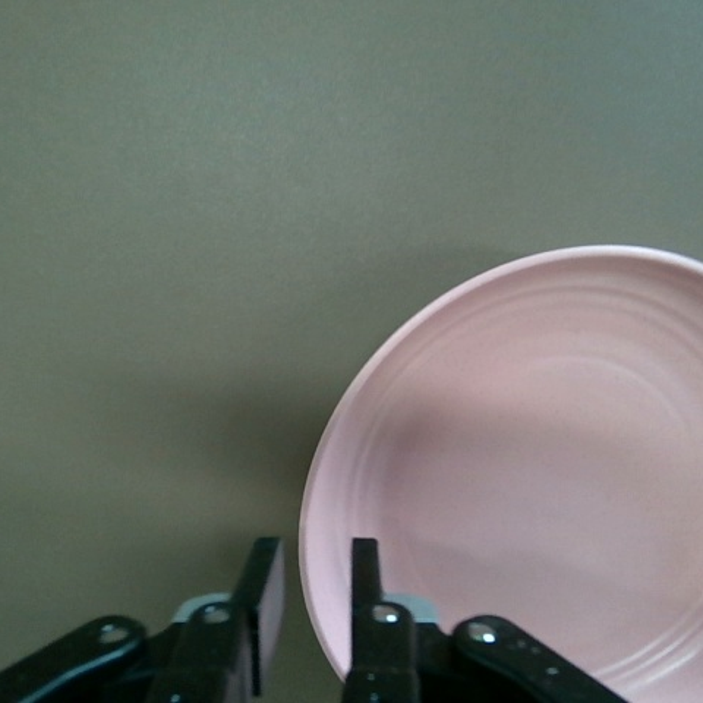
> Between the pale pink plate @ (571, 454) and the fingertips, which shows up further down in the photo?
the fingertips
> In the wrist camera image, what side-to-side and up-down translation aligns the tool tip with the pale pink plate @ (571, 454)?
right by 3.7 inches / up by 0.8 inches
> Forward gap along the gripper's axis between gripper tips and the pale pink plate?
2.2 inches
